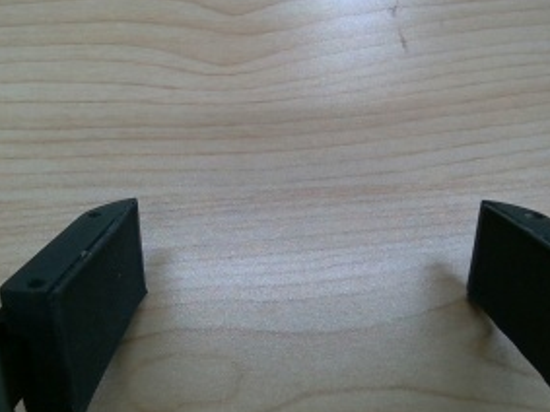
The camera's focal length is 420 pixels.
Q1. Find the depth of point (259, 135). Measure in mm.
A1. 128

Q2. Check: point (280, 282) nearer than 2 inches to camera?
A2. No

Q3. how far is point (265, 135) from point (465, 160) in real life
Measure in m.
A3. 0.060

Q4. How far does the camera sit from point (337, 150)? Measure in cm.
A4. 12.6

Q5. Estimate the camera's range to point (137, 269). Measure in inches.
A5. 3.5

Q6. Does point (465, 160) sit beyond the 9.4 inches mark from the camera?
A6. No

